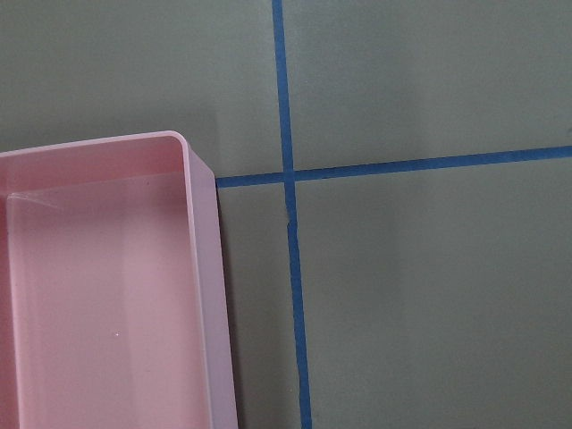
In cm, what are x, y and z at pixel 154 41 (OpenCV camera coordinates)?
(-13.7, -17.7, 42.6)

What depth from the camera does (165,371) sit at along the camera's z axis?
0.400 m

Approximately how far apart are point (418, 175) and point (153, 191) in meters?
0.259

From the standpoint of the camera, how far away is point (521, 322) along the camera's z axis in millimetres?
374

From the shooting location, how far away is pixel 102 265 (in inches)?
16.25

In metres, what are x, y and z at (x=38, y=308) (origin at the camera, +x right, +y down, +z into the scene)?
(-0.251, 0.097, 0.416)

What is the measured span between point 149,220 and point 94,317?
0.365ft

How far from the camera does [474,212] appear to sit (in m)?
0.384

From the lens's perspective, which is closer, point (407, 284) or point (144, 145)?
point (144, 145)

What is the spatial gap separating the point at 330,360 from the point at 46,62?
0.423 meters

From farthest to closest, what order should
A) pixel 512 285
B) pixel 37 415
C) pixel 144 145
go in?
pixel 37 415, pixel 512 285, pixel 144 145

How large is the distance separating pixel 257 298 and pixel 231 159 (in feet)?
0.454

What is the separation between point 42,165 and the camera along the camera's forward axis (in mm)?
354

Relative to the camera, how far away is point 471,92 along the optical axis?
15.41 inches

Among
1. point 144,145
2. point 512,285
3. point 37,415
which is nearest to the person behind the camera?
point 144,145

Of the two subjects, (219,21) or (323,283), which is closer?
(323,283)

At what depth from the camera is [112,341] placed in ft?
1.335

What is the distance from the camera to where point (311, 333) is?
392 millimetres

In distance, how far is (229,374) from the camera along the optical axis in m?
0.374

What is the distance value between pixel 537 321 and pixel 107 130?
45.3 cm

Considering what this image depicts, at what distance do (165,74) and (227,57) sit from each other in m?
0.066

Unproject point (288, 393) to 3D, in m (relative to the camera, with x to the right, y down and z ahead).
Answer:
(0.001, 0.170, 0.390)

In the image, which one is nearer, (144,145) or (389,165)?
(144,145)
